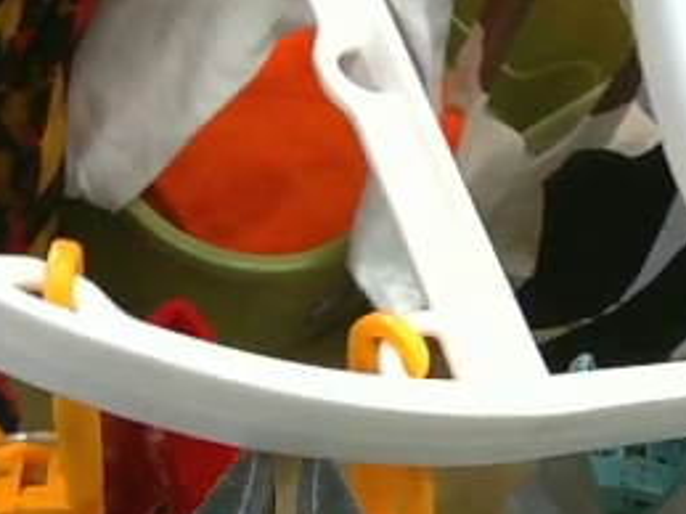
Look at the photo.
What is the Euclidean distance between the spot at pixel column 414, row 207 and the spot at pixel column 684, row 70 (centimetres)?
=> 7.6 centimetres
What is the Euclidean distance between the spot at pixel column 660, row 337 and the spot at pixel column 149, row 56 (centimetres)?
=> 27.5 centimetres
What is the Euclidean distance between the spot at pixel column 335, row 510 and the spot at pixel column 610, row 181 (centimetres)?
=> 44.2 centimetres
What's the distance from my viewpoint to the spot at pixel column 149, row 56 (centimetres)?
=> 47.4 centimetres
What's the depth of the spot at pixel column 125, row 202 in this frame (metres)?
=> 0.491 metres
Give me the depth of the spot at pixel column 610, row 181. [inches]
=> 21.0 inches
